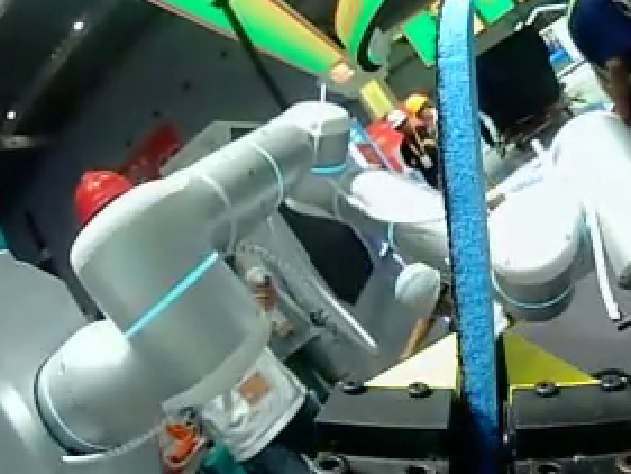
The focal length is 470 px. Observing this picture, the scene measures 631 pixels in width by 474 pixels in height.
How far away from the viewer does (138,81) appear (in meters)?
7.434

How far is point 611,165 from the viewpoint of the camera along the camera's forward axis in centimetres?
38.5

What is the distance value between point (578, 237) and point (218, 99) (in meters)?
7.566

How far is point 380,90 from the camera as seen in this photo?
7392mm

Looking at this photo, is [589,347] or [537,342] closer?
[589,347]

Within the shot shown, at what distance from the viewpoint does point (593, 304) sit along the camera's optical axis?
2.537 feet

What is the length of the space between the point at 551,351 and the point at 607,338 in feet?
0.404

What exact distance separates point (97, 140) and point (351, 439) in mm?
8574

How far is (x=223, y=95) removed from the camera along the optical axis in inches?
291.84

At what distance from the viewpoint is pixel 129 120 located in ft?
24.570

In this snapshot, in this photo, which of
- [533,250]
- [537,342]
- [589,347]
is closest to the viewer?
[533,250]

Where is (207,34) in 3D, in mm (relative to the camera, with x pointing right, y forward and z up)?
(-1982, 7343, 3181)

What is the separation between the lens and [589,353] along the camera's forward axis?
0.663 meters

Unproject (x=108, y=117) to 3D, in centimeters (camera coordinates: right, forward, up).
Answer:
(-369.2, 752.3, 180.1)

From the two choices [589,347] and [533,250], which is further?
[589,347]

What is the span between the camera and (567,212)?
0.401m

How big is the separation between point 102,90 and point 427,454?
870.4 cm
